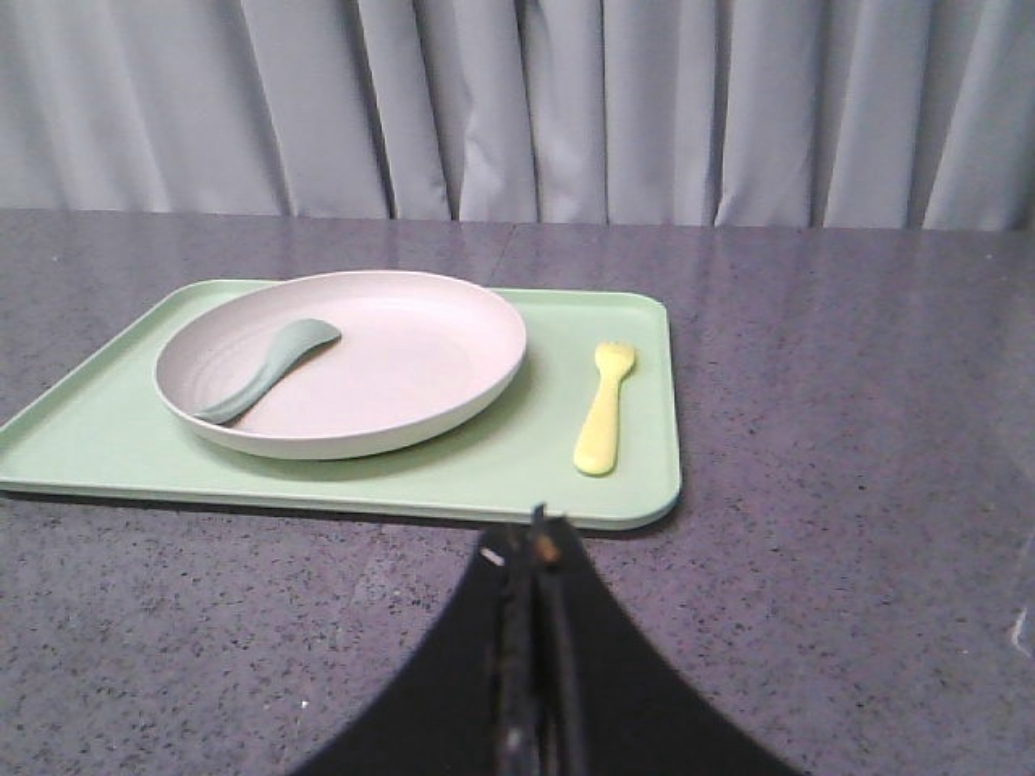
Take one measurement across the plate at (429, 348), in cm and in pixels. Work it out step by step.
Actual size ≈ 21.5 cm
Opposite edges: (156, 383), (524, 347)
Size in pixels = √((524 - 156)² + (383 - 347)²) = 370 px
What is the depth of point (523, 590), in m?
0.093
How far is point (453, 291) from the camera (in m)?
0.577
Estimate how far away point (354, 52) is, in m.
0.754
